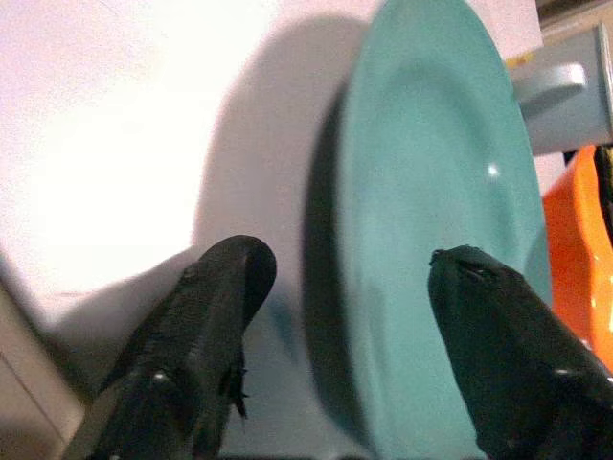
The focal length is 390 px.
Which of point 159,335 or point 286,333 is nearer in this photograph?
point 159,335

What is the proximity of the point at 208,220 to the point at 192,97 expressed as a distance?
33mm

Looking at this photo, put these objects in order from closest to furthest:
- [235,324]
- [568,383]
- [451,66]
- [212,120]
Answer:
[568,383] → [235,324] → [212,120] → [451,66]

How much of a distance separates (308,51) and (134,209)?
3.36 inches

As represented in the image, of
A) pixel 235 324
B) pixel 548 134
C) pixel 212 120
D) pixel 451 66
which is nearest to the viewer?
pixel 235 324

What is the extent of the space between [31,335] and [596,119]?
280mm

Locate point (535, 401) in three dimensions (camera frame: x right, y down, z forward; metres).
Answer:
(0.036, 0.027, 0.062)

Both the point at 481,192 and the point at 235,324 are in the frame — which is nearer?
the point at 235,324

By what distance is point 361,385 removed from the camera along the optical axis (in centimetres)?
9.3

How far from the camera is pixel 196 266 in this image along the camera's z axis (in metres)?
0.081

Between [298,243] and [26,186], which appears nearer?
[26,186]

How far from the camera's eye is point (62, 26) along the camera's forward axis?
0.080m

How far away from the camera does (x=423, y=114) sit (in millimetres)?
169

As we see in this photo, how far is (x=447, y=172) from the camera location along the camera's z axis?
18.9 centimetres

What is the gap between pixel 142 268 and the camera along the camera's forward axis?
0.086 meters

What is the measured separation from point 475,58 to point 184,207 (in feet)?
0.527

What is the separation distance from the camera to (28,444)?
0.223 ft

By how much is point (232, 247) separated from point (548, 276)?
0.766ft

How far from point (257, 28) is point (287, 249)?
0.228 ft

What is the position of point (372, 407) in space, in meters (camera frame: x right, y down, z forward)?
(0.015, 0.042, 0.093)

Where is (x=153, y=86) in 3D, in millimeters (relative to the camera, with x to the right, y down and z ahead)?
(-38, -35, 94)

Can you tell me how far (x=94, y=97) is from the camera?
0.083 metres

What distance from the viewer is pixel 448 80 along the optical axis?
0.569 feet
